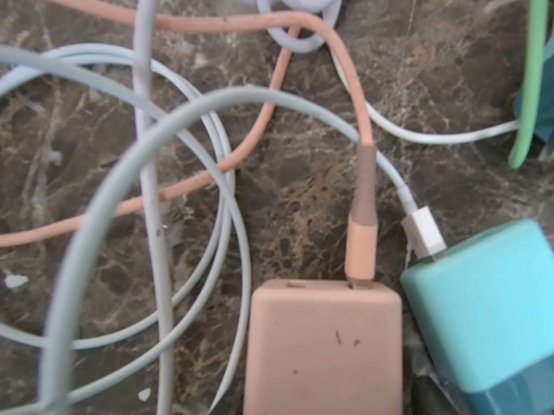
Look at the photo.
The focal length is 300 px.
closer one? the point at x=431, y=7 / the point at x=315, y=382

the point at x=315, y=382

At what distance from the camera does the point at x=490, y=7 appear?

11.1 cm

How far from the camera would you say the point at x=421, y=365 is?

9.1 cm

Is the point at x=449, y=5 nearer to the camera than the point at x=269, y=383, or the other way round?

the point at x=269, y=383

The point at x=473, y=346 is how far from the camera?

6.8 cm

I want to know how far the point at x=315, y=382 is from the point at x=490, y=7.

14.5 cm

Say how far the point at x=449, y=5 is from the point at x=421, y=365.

13.1 cm

